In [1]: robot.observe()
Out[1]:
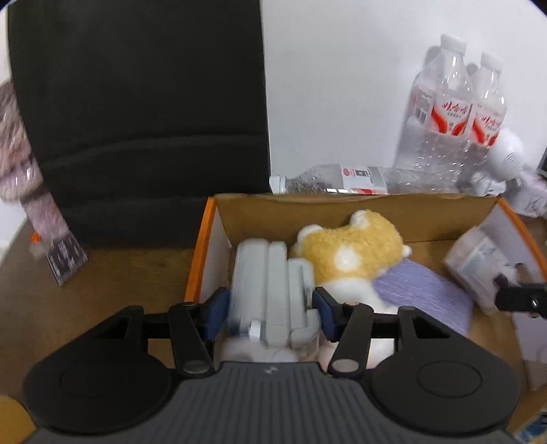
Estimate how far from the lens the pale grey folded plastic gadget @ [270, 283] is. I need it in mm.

143

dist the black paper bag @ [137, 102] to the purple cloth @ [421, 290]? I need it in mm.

286

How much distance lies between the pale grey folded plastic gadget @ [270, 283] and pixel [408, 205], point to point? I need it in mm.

156

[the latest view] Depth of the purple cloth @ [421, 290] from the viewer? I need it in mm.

202

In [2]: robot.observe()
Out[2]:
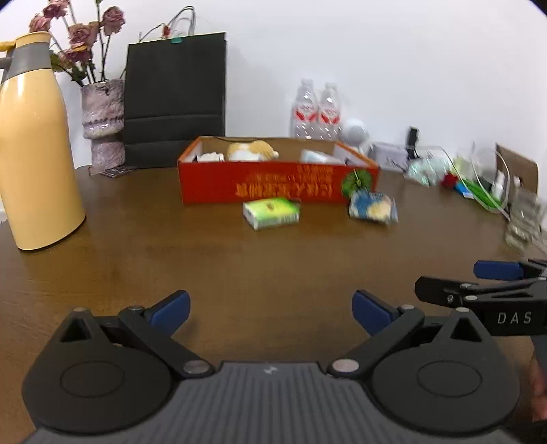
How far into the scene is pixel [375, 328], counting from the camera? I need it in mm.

109

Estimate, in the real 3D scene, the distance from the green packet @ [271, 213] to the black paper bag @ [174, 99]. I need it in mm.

389

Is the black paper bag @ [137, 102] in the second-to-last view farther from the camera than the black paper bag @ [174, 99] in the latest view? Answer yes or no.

no

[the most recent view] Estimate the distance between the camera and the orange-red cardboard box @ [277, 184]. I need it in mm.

383

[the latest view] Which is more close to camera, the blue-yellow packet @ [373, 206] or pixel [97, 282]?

pixel [97, 282]

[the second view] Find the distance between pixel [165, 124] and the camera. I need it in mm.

519

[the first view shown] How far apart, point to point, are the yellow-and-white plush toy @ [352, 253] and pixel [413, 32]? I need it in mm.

261

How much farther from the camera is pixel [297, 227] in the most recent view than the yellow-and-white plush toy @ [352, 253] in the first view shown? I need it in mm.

160

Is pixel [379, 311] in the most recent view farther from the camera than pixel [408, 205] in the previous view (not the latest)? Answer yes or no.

no

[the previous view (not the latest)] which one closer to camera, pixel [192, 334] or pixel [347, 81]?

pixel [192, 334]

